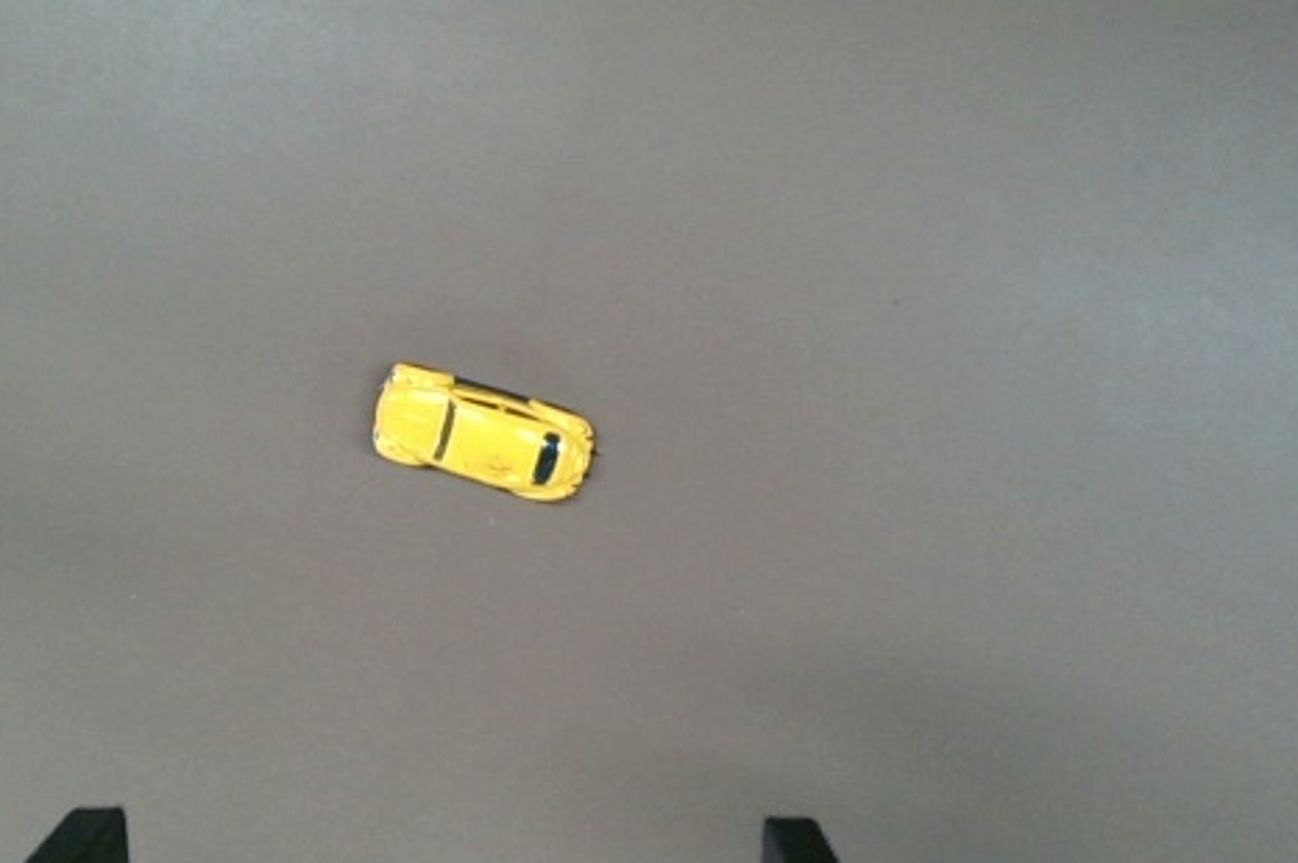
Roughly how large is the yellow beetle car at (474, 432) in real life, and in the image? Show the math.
True span ≈ 10.7 cm
Endpoints: (377, 405), (589, 464)
Span in the image = √((589 - 377)² + (464 - 405)²) = 220 px
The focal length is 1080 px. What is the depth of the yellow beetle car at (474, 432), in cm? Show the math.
Distance = focal length × true span / span in the image = 1080 × 10.7 / 220 = 52.5 cm
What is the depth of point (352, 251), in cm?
53.4
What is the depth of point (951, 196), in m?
0.511
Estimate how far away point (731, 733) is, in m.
0.556
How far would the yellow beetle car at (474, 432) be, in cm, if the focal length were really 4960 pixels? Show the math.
Distance = focal length × true span / span in the image = 4960 × 10.7 / 220 = 241.2 cm
